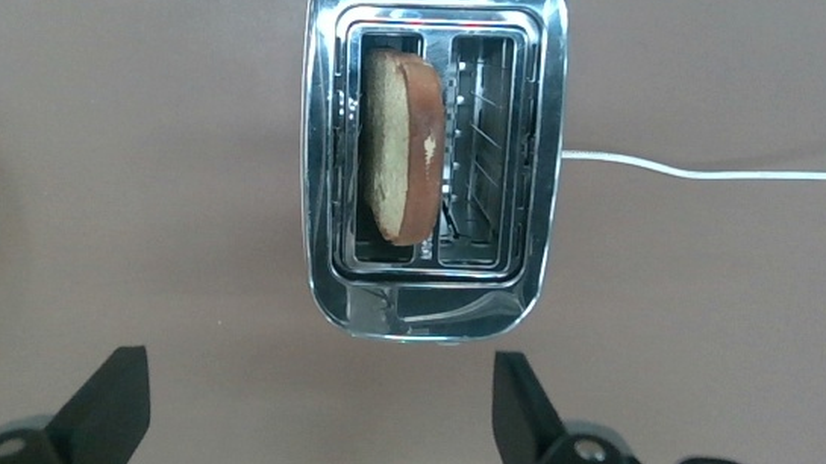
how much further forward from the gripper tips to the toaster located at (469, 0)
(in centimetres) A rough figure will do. 18 centimetres forward.
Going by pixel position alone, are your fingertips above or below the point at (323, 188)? Below.
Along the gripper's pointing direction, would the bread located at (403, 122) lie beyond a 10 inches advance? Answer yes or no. No
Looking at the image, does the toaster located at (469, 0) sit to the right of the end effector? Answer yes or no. Yes
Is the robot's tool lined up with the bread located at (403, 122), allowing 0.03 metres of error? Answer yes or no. No
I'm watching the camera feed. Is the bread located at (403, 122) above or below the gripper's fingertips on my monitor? Above.
